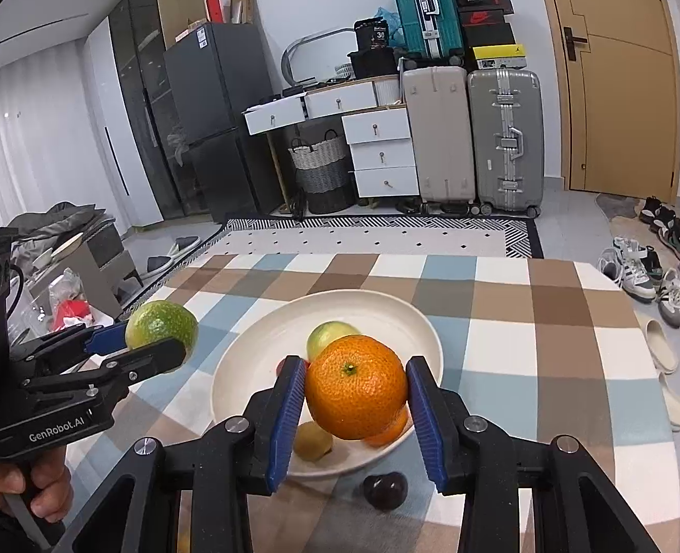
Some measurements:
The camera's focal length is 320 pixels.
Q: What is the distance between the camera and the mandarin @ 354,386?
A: 9.8 centimetres
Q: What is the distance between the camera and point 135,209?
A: 289.9 centimetres
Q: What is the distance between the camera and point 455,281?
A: 33.9 centimetres
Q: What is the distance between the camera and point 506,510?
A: 4.1 centimetres
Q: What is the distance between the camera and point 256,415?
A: 8.0 centimetres
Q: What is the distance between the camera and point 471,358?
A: 24.5 centimetres
